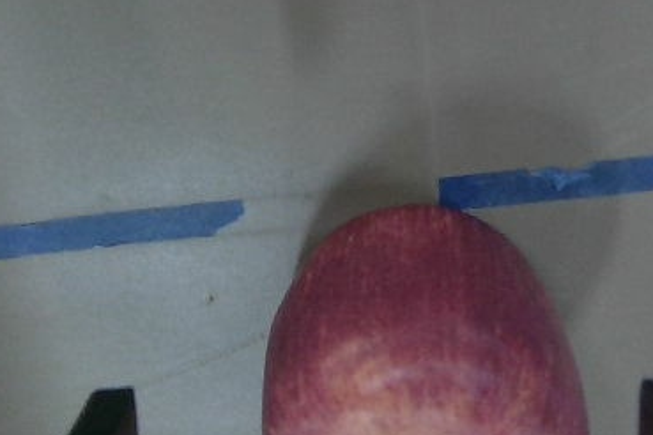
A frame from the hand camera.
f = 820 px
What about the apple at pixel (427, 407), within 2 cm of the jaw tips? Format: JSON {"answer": true}
